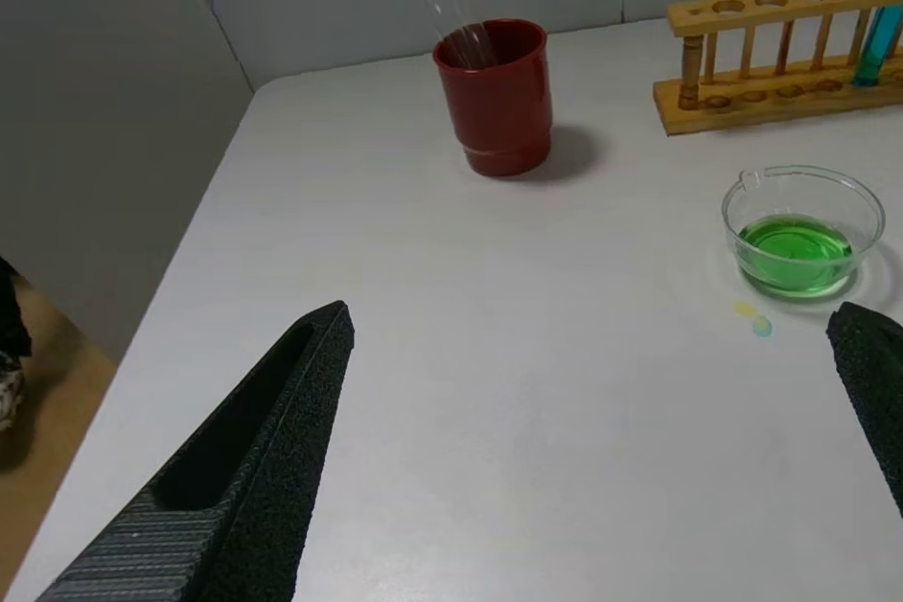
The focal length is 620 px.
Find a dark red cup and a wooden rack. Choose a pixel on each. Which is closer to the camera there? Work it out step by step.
Dark red cup: at (497, 97), depth ≈ 42.4 cm
Wooden rack: at (787, 89), depth ≈ 49.4 cm
Depths: 42.4 < 49.4
Closer: dark red cup
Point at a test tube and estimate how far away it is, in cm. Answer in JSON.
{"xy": [876, 56], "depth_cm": 46.5}
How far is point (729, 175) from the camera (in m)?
0.450
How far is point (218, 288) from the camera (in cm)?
43.5
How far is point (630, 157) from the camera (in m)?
0.478
